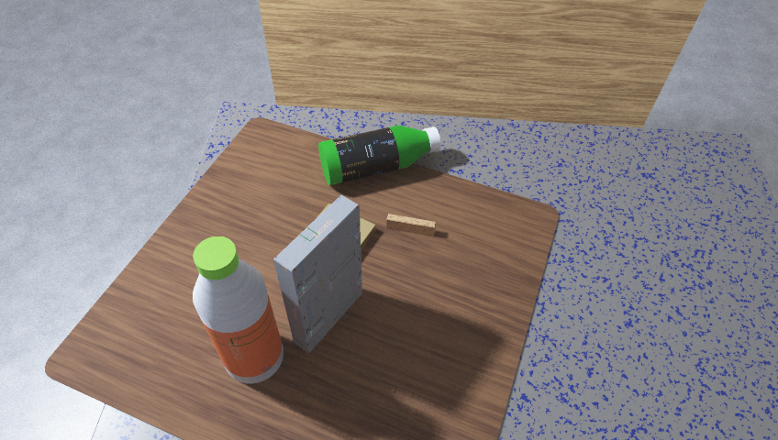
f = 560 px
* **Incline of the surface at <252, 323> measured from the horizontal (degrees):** 90
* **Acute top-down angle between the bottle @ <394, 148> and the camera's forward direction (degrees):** 70
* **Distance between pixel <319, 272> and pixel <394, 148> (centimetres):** 23
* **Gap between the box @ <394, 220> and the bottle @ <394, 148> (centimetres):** 6
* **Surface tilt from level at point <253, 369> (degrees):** 90
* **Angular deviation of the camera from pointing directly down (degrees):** 38
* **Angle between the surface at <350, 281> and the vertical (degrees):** 0
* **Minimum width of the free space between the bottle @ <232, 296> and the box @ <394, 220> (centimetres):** 17
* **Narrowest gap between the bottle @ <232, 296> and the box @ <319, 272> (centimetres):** 1
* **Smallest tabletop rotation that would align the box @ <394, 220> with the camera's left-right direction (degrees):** 11
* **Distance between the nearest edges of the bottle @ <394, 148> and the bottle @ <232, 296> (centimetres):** 19
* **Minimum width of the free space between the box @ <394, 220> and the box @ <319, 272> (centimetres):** 9
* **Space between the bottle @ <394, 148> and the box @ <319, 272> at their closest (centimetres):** 13
